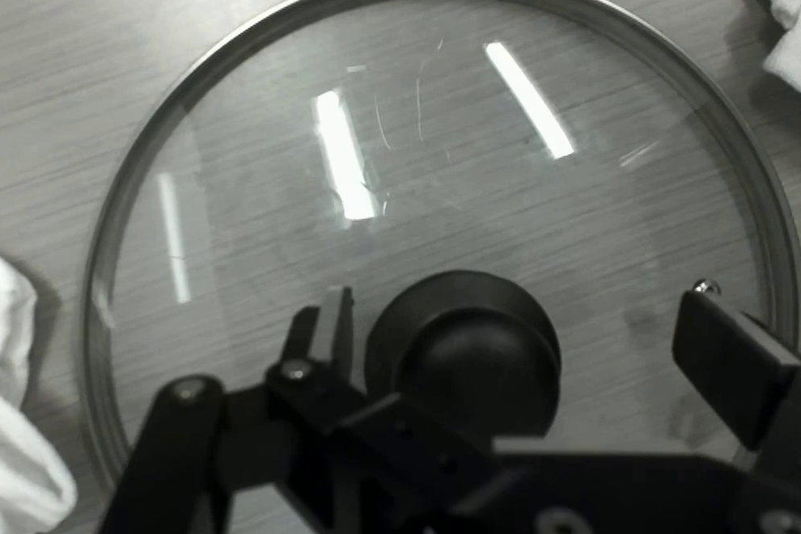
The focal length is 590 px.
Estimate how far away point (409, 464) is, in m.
0.08
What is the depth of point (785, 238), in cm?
21.0
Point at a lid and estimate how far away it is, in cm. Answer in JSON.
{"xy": [444, 120], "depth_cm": 20.3}
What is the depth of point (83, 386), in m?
0.21
